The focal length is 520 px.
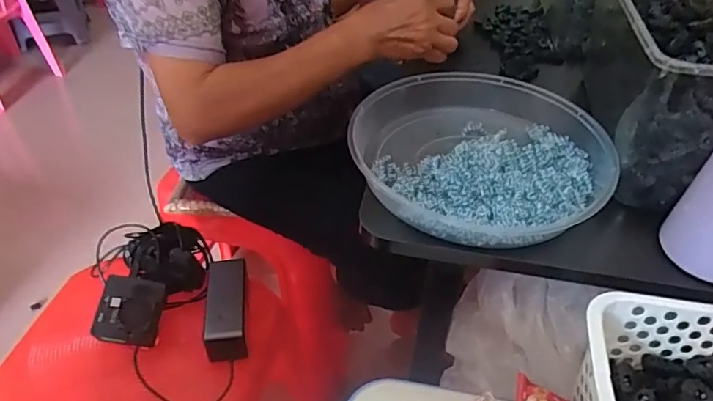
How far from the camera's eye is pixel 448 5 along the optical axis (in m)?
0.61

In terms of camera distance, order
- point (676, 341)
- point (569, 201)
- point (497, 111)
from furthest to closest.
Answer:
1. point (497, 111)
2. point (569, 201)
3. point (676, 341)

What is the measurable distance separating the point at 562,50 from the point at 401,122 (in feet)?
1.04

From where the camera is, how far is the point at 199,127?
0.59 m

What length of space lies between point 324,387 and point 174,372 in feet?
1.43

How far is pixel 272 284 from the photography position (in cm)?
81.5

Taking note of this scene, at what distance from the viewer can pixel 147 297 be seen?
2.137 feet

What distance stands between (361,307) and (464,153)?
0.69 m

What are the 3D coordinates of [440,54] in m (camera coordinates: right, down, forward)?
(0.100, -0.174, 0.624)

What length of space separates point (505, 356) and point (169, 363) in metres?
0.42

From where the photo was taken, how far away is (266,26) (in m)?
0.69

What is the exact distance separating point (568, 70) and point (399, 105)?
27.5 centimetres

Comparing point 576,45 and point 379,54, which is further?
point 576,45

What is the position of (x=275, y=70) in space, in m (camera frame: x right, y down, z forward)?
(-0.090, -0.145, 0.588)

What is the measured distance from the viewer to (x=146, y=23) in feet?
1.94

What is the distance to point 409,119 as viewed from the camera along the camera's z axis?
563 mm

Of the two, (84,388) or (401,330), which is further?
(401,330)

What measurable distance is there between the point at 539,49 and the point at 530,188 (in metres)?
0.35

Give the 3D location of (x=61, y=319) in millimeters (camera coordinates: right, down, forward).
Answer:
(-394, 160, 701)

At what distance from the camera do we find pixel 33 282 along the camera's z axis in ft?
5.28

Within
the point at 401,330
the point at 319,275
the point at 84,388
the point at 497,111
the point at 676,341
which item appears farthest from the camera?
the point at 401,330

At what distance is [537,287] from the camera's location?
46.3cm
